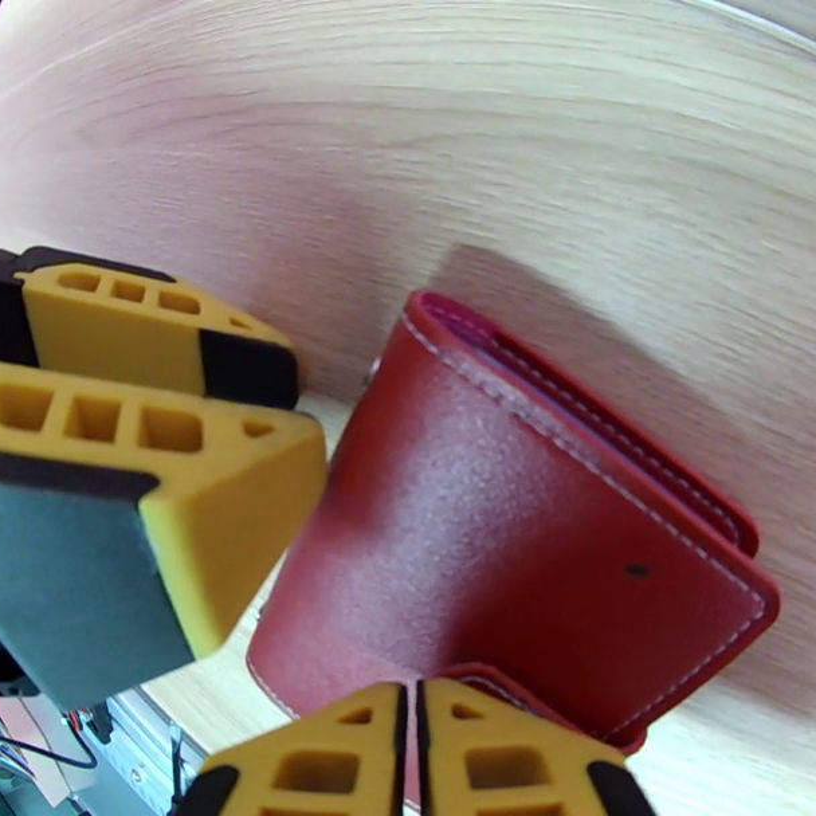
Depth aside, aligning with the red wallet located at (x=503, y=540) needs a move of 1.3 cm to the right and 3.0 cm up.
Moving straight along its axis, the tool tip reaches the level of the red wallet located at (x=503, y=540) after 0.9 cm.
